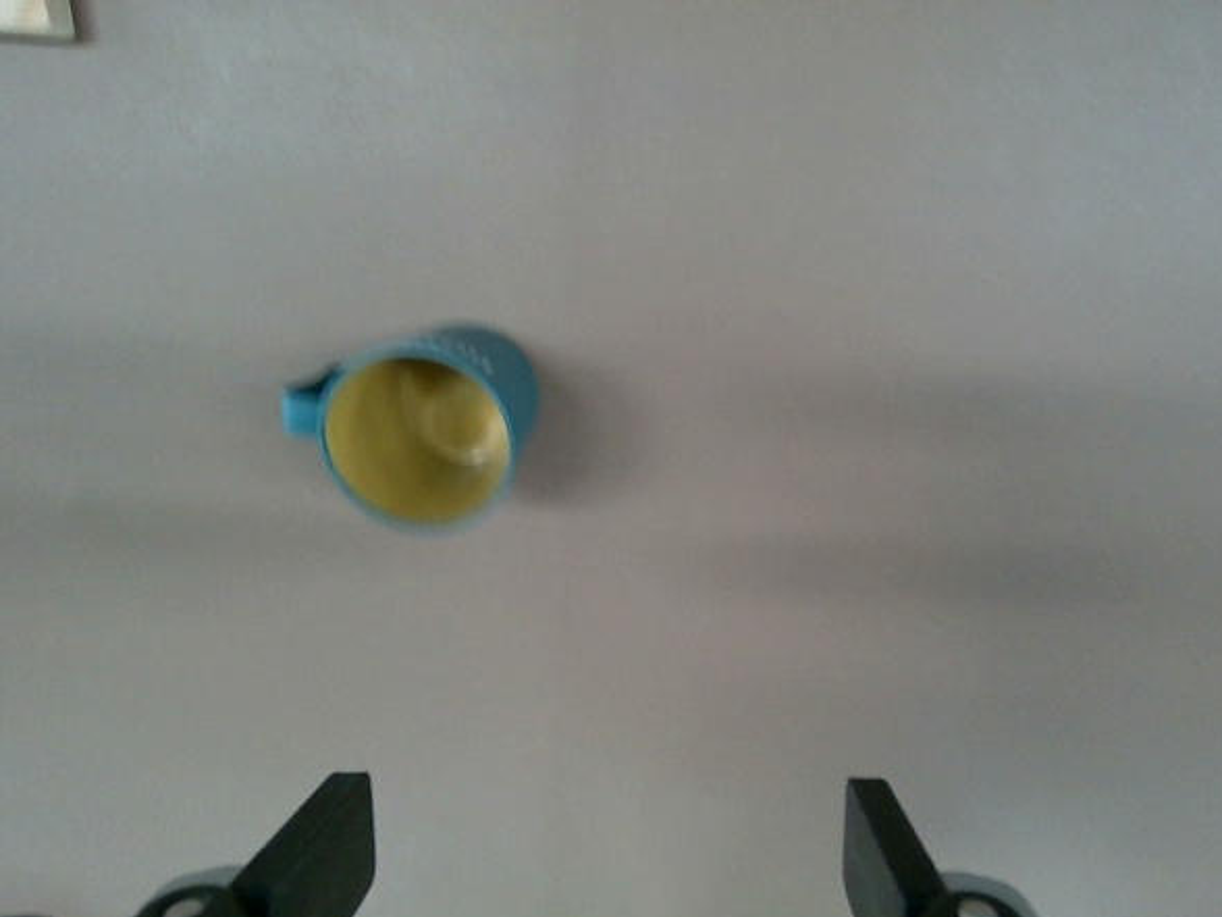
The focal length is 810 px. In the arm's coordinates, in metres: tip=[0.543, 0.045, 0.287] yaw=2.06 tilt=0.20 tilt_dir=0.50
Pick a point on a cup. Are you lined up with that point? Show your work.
Cup: pixel (422, 435)
Going straight down, the gripper lands at: (643, 443)
Offset right in the picture ~ -0.119 m
Offset up in the picture ~ 0.007 m
Picture right, in the arm's axes = (cos(yaw), sin(yaw)) = (cos(2.06), sin(2.06)) = (-0.470, 0.883)
Picture up, in the arm's axes = (-sin(yaw), cos(yaw)) = (-0.883, -0.470)
Move = offset right * picture right + offset up * picture up = -0.119 * (-0.470, 0.883) + 0.007 * (-0.883, -0.470) = (0.050, -0.108) m
New position = tip + move = (0.543, 0.045) + (0.050, -0.108) = (0.593, -0.063) m
Length of the move = sqrt(0.050**2 + (-0.108)**2) = 0.119 m
Lined up (within 0.02 m)? 0.119 >= 0.02, so no
